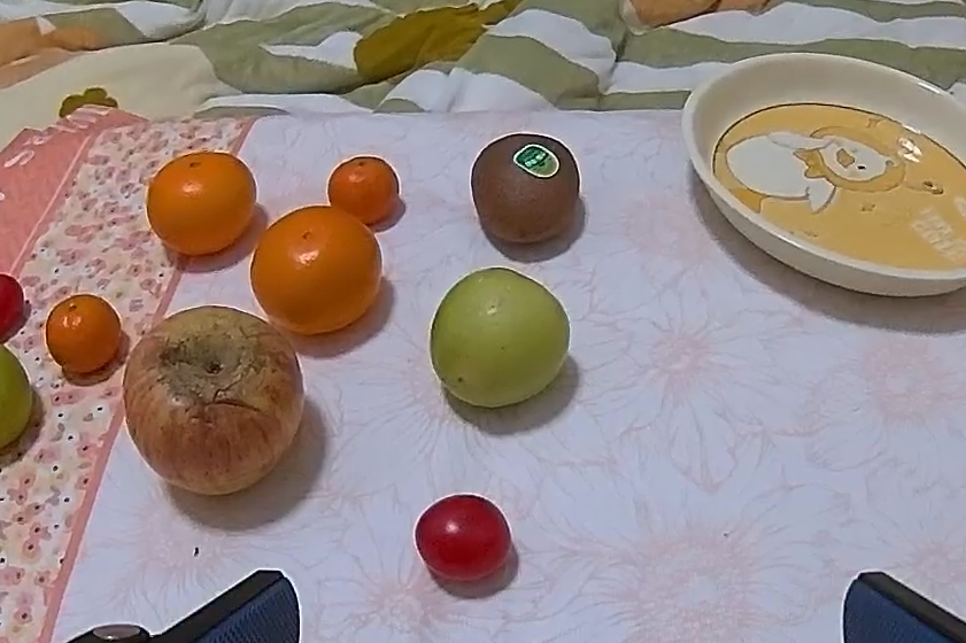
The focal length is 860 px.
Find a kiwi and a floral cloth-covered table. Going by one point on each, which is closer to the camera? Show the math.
Kiwi: at (524, 191), depth ≈ 39.2 cm
Floral cloth-covered table: at (782, 474), depth ≈ 33.5 cm
Compare the depths: 33.5 < 39.2
Closer to the camera: floral cloth-covered table
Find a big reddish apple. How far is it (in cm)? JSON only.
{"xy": [213, 402], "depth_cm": 28.4}
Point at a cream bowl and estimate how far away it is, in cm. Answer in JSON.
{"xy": [870, 187], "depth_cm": 44.5}
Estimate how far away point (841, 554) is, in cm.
31.1
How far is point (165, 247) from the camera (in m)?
0.417
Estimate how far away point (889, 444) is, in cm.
34.4
